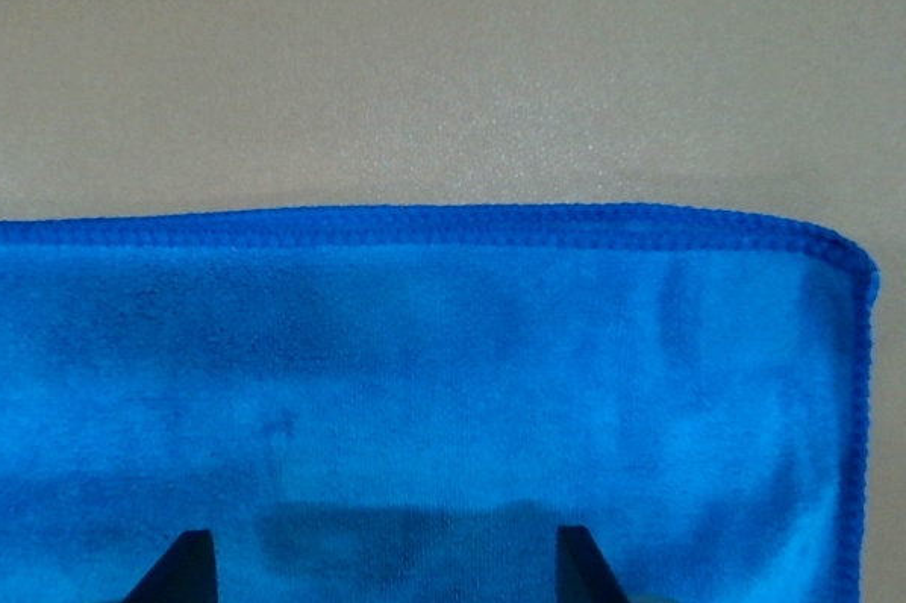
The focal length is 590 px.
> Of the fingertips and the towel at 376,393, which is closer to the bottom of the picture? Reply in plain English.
The fingertips are closer to the bottom edge than the towel at 376,393.
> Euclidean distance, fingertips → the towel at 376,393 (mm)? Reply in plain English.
Distance from the claw tips to the towel at 376,393 is estimated at 43 mm.
